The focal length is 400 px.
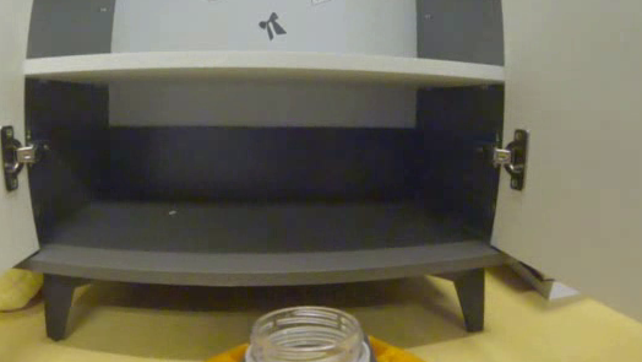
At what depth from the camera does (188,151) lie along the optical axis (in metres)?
0.585

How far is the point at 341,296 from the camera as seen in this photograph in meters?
0.541

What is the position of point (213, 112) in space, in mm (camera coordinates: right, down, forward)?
(-164, -118, 576)

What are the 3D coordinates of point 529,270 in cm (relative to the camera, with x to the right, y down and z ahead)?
(32.3, 16.4, 53.4)

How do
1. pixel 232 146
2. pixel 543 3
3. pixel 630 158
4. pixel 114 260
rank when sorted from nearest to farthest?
pixel 630 158 < pixel 543 3 < pixel 114 260 < pixel 232 146

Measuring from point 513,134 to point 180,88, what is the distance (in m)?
0.468

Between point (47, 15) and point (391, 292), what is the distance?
23.98 inches

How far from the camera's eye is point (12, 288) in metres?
0.391

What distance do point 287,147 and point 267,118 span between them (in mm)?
61

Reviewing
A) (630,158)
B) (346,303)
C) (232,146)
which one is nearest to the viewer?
(630,158)

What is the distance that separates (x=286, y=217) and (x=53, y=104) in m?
0.338

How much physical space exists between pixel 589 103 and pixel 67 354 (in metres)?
0.592

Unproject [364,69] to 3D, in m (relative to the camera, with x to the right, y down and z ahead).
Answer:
(0.039, -0.111, 0.330)

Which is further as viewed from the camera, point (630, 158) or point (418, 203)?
point (418, 203)

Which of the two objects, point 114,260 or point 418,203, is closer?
point 114,260

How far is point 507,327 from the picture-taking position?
449mm

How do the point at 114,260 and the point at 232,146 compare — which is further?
the point at 232,146

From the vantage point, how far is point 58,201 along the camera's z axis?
0.388m

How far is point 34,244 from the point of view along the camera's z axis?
317 millimetres

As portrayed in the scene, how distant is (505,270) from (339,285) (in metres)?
0.295

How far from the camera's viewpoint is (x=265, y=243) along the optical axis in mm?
437

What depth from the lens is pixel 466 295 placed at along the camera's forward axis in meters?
0.437

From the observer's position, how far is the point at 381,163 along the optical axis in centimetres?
64.4
